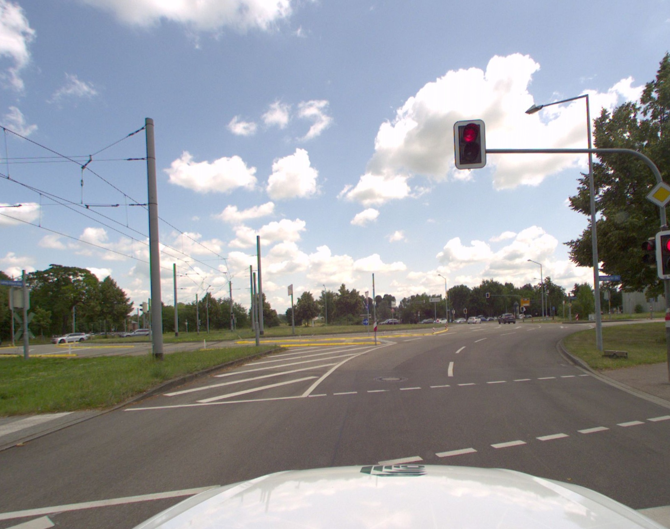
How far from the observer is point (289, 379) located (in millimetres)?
9715

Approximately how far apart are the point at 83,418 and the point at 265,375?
455 centimetres

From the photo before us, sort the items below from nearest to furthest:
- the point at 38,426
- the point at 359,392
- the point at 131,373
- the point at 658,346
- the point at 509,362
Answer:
the point at 38,426 → the point at 359,392 → the point at 131,373 → the point at 509,362 → the point at 658,346

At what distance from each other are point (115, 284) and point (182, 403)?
79.3 metres

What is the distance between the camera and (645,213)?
52.3 ft

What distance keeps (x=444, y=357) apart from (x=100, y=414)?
1050 centimetres

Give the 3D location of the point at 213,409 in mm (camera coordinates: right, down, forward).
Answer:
(-2026, 2450, 6795)

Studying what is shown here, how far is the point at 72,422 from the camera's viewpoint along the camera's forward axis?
633 centimetres

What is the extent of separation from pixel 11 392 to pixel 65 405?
3418 mm

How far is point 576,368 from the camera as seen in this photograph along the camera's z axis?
10021mm

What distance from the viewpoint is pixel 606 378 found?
8.29 m

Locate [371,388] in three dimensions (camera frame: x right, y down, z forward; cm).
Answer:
(81, 258, 800)

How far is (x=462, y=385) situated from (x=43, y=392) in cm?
890

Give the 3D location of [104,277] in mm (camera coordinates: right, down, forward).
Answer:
(-40727, 2878, 77677)

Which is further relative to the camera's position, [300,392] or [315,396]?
[300,392]

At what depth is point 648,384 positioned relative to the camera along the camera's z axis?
23.7 feet

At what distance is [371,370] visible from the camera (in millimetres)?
10733

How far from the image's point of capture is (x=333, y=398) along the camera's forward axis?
23.5 feet

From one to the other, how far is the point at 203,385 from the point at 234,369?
2.45 meters

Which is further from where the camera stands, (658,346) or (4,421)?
(658,346)

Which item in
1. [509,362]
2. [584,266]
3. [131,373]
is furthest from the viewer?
[584,266]

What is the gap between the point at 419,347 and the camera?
17.7 meters

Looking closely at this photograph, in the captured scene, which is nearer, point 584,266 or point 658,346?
point 658,346
